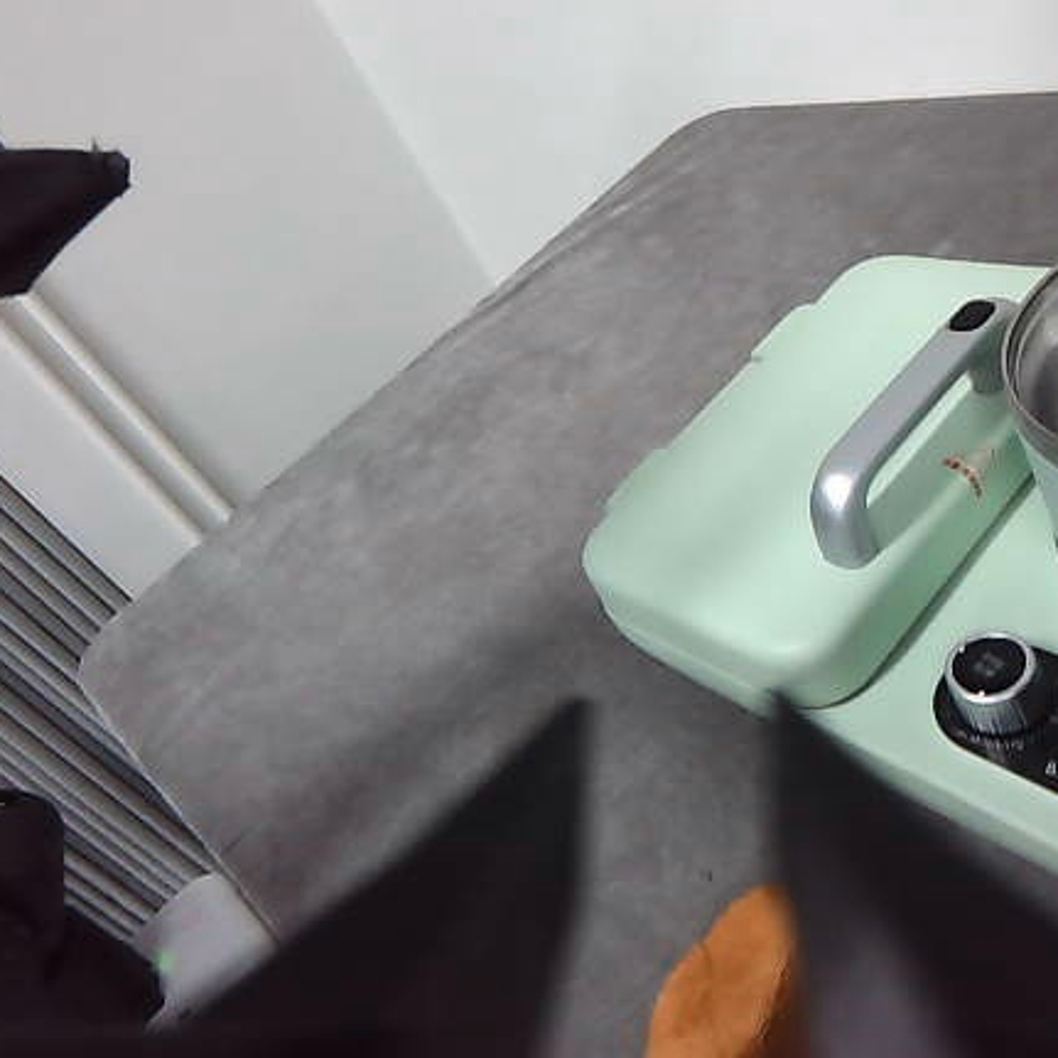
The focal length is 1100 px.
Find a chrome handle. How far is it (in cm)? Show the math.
Pixel: (965, 344)
Edge pixels: (820, 545), (1004, 300)
Span in the image = sqrt((1004 - 820)^2 + (545 - 300)^2) = 306 px
Real span ≈ 13.2 cm
Depth = focal length * real span / span in the image = 1100 * 13.2 / 306 = 47.5 cm
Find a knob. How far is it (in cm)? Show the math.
Pixel: (1000, 691)
Edge pixels: (974, 636), (1018, 732)
Span in the image = sqrt((1018 - 974)^2 + (732 - 636)^2) = 106 px
Real span ≈ 3.7 cm
Depth = focal length * real span / span in the image = 1100 * 3.7 / 106 = 38.4 cm
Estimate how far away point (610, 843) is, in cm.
51.1
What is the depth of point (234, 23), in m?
1.266
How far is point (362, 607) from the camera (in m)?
0.738
